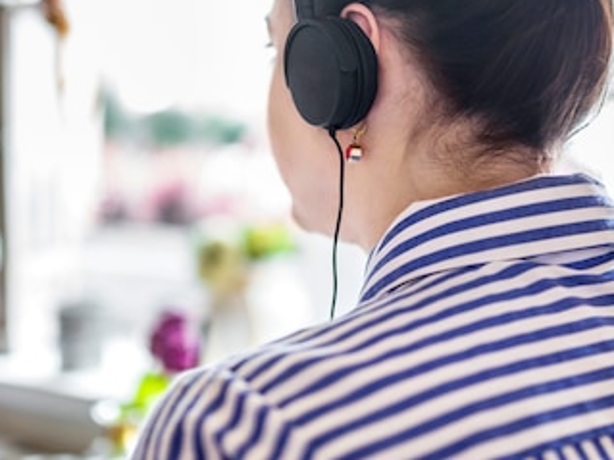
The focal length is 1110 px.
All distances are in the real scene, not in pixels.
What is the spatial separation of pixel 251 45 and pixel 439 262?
1.11 metres

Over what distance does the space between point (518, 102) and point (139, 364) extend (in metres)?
1.29

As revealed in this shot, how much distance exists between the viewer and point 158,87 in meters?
1.86

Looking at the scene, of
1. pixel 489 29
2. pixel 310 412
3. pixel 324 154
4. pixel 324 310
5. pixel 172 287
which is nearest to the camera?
pixel 310 412

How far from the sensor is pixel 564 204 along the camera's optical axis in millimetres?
724

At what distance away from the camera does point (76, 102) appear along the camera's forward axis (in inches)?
71.8

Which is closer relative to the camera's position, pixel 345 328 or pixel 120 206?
pixel 345 328

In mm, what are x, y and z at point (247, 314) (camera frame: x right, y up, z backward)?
(-84, -119, -1571)

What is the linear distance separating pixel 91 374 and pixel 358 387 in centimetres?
130

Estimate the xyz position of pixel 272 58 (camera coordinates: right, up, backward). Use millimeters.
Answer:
(-28, 141, -909)

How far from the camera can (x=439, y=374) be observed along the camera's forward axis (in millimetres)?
610

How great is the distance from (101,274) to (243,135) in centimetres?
38

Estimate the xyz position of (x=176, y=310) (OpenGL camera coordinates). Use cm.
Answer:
(-18, -11, -149)

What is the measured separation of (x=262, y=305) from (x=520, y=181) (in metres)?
0.89

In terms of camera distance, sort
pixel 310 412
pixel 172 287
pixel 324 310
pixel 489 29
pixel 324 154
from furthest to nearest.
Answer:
pixel 172 287 > pixel 324 310 > pixel 324 154 > pixel 489 29 > pixel 310 412

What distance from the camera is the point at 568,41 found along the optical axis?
736mm

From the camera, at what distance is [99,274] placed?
213 cm

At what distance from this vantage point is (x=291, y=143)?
0.88 metres

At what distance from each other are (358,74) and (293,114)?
148 mm

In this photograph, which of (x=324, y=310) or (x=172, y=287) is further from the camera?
(x=172, y=287)

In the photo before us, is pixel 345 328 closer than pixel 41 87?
Yes

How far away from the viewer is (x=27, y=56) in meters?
1.83

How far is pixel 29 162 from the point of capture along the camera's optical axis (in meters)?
1.90
